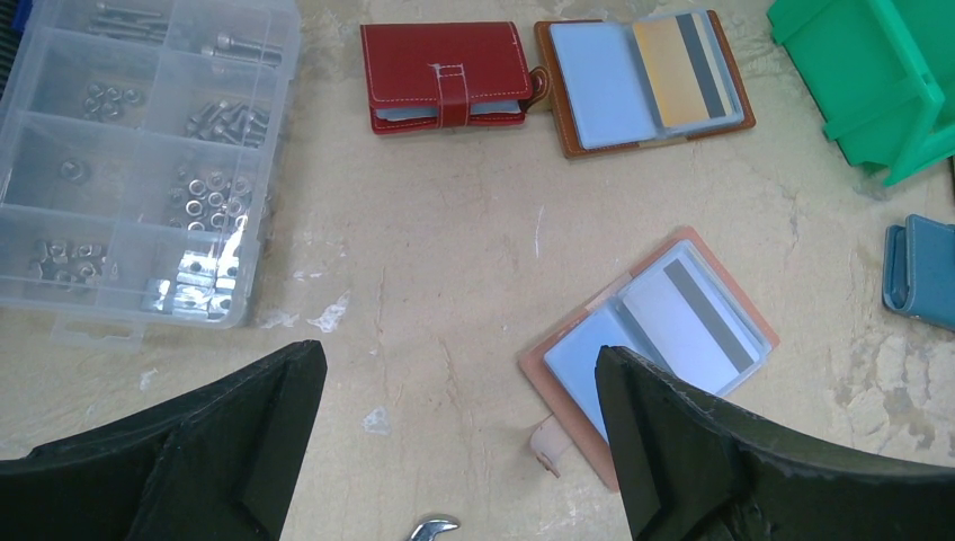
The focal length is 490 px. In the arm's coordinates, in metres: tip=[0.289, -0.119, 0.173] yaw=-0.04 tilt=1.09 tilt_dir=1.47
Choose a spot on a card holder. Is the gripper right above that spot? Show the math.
Card holder: at (920, 242)
Spot straight below the gripper: (436, 374)
Offset right in the image ≈ 0.357 m
Offset up in the image ≈ 0.098 m
Image right, in the arm's axes = (cos(yaw), sin(yaw)) = (cos(-0.04), sin(-0.04)) = (0.999, -0.040)
Image up, in the arm's axes = (-sin(yaw), cos(yaw)) = (0.040, 0.999)
Move = offset right · image right + offset up · image up = 0.357 · (0.999, -0.040) + 0.098 · (0.040, 0.999) = (0.361, 0.084) m
Goal = tip + move = (0.289, -0.119) + (0.361, 0.084) = (0.650, -0.035) m
Distance to move = √(0.361² + 0.084²) = 0.371 m
Lined up (within 0.02 m)? 0.371 ≥ 0.02, so no
